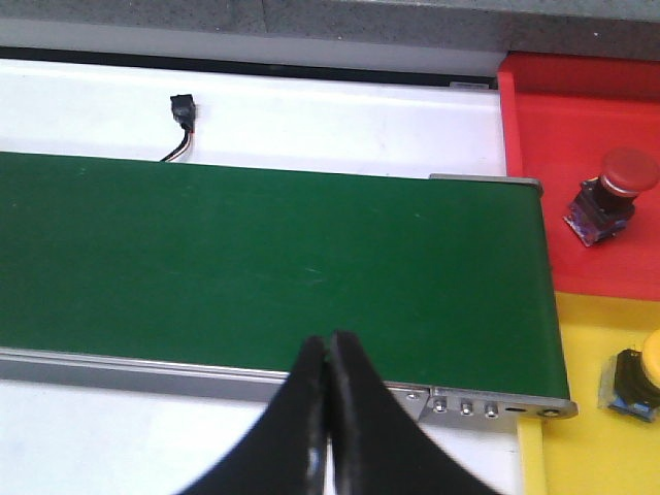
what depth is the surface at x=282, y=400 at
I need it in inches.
3 in.
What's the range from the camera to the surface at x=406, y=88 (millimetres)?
510 mm.
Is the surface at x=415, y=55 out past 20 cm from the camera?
Yes.
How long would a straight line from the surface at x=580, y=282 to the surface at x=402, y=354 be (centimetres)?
15 cm.
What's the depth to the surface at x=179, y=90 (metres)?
0.51 m.
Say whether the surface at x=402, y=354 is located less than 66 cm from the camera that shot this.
Yes.
